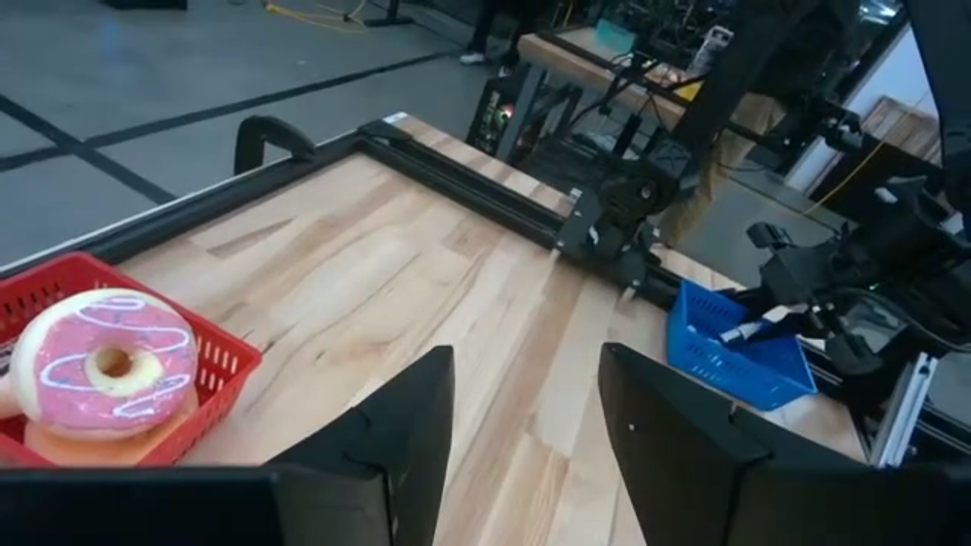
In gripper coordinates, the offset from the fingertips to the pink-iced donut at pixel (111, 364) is 8.5 inches to the left, 3.1 inches down and 5.3 inches forward.
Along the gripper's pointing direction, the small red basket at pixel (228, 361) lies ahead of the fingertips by 7.4 inches.
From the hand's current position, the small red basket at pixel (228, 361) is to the left.
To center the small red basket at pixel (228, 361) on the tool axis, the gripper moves 7.2 inches to the left and 4.2 inches down.
